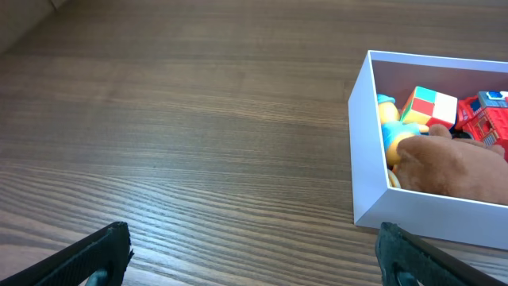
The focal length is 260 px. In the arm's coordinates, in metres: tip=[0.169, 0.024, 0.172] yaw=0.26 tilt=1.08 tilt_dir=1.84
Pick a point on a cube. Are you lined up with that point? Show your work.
Cube: at (429, 110)
Where the gripper would land, going straight down: below the image
Error right in the image ≈ 0.211 m
Error up in the image ≈ 0.189 m
Image right, in the arm's axes = (cos(yaw), sin(yaw)) = (cos(0.26), sin(0.26)) = (0.966, 0.257)
Image up, in the arm's axes = (-sin(yaw), cos(yaw)) = (-0.257, 0.966)
Move = error right · image right + error up · image up = 0.211 · (0.966, 0.257) + 0.189 · (-0.257, 0.966) = (0.155, 0.237) m
Target = tip + move = (0.169, 0.024) + (0.155, 0.237) = (0.324, 0.261) m
Distance to move = √(0.155² + 0.237²) = 0.283 m
Lined up (within 0.02 m)? 0.283 ≥ 0.02, so no
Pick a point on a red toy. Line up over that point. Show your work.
Red toy: at (482, 110)
Where the gripper would land, going straight down: below the image
Error right in the image ≈ 0.264 m
Error up in the image ≈ 0.180 m
Image right, in the arm's axes = (cos(yaw), sin(yaw)) = (cos(0.26), sin(0.26)) = (0.966, 0.257)
Image up, in the arm's axes = (-sin(yaw), cos(yaw)) = (-0.257, 0.966)
Move = error right · image right + error up · image up = 0.264 · (0.966, 0.257) + 0.180 · (-0.257, 0.966) = (0.209, 0.242) m
Target = tip + move = (0.169, 0.024) + (0.209, 0.242) = (0.378, 0.266) m
Distance to move = √(0.209² + 0.242²) = 0.320 m
Lined up already (within 0.02 m)? 0.320 ≥ 0.02, so no
